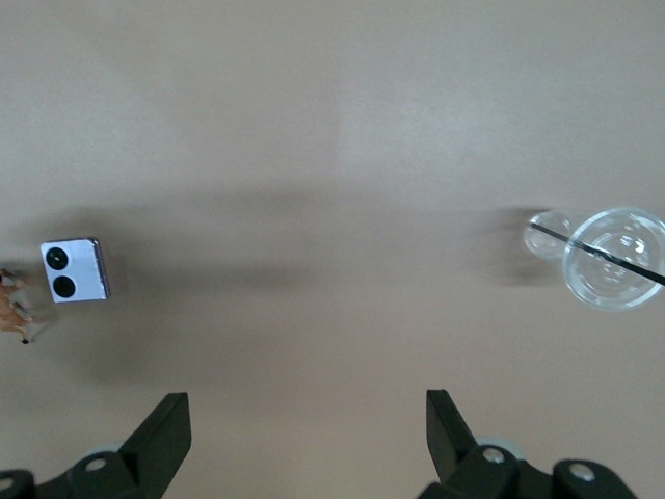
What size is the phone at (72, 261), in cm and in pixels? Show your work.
Physical size ≈ 8.5 cm
Endpoints: (68, 239), (81, 300)
Size in pixels = sqrt((81 - 68)^2 + (300 - 239)^2) = 62 px
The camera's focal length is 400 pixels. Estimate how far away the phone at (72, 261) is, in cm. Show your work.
Distance from the camera = focal length * physical size / size in pixels = 400 * 8.5 / 62 = 54.8 cm
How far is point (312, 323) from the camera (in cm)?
55.1
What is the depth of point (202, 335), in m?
0.565
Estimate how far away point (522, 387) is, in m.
0.552
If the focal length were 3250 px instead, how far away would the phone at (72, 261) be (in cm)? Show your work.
Distance from the camera = focal length * physical size / size in pixels = 3250 * 8.5 / 62 = 445.6 cm
